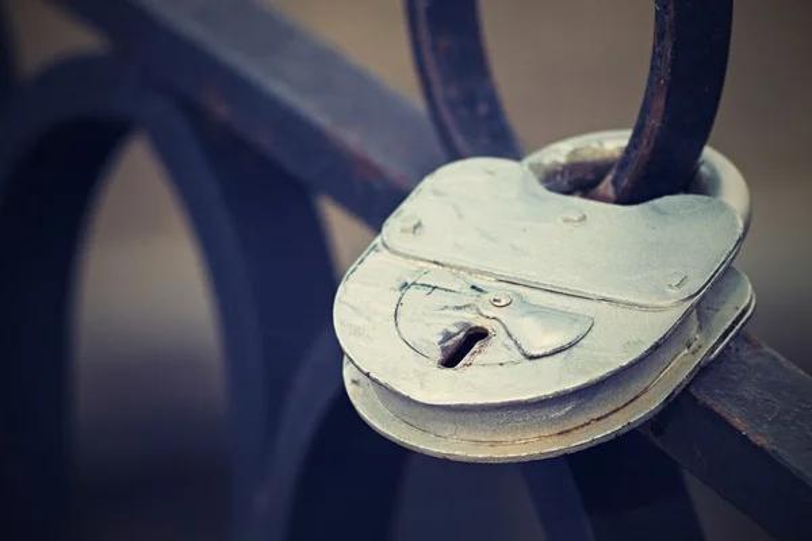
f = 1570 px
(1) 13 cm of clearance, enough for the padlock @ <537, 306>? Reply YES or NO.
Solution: YES.
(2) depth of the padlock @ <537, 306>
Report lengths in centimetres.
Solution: Its depth is about 28.1 cm.
